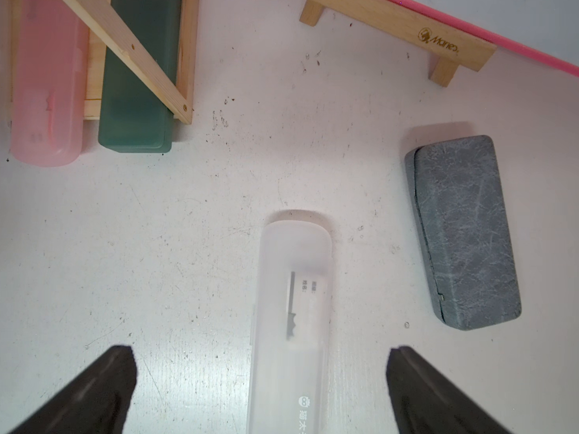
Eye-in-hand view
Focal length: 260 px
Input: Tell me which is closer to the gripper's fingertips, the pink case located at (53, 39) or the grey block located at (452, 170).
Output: grey block
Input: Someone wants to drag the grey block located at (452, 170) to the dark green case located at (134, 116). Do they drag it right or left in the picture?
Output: left
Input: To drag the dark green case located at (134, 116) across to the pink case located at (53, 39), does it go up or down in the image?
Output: up
